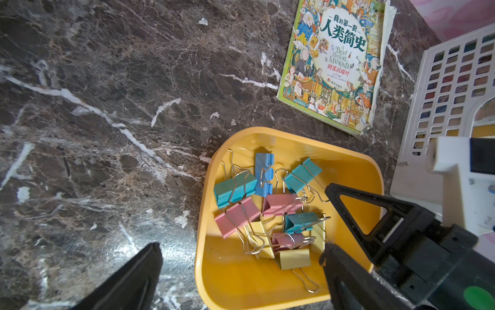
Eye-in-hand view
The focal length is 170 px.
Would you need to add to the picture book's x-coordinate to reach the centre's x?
no
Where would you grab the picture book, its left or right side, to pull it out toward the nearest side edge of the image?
right
